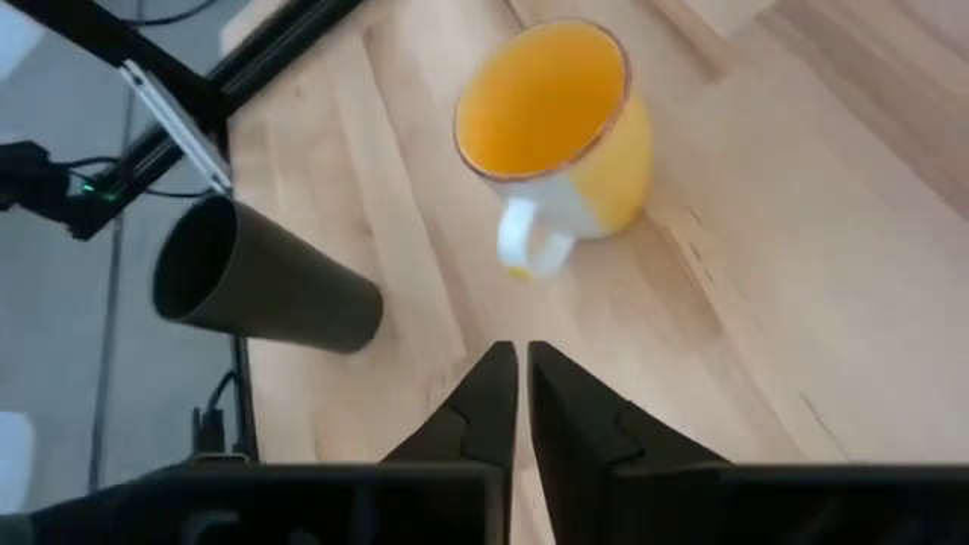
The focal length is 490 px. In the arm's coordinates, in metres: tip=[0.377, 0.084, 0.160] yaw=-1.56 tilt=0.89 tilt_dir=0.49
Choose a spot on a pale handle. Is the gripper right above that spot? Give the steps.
Pale handle: pixel (517, 226)
Spot straight below the gripper: (669, 430)
Error right in the image ≈ -0.043 m
Error up in the image ≈ 0.087 m
Image right, in the arm's axes = (cos(yaw), sin(yaw)) = (cos(-1.56), sin(-1.56)) = (0.011, -1.000)
Image up, in the arm's axes = (-sin(yaw), cos(yaw)) = (1.000, 0.011)
Move = error right × image right + error up × image up = -0.043 × (0.011, -1.000) + 0.087 × (1.000, 0.011) = (0.087, 0.044) m
New position = tip + move = (0.377, 0.084) + (0.087, 0.044) = (0.464, 0.128) m
Length of the move = √(0.087² + 0.044²) = 0.097 m
Lined up (within 0.02 m)? 0.097 ≥ 0.02, so no
